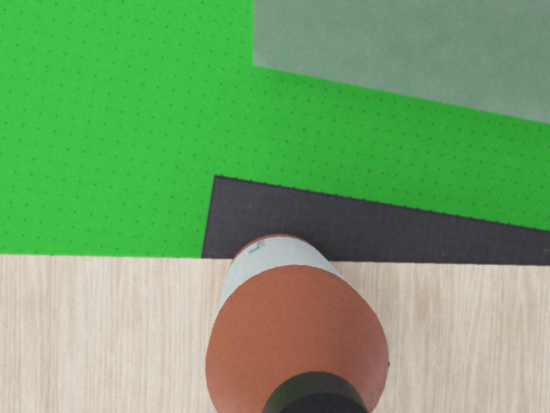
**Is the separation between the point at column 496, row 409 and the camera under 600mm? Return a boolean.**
true

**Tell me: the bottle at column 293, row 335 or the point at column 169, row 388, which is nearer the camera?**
the bottle at column 293, row 335

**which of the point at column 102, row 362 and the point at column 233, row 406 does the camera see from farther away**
the point at column 102, row 362

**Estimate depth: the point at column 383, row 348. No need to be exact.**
164mm

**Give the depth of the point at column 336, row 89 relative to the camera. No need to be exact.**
919mm

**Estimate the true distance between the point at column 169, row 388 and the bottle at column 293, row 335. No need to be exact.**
181mm

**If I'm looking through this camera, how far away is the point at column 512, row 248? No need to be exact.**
299mm

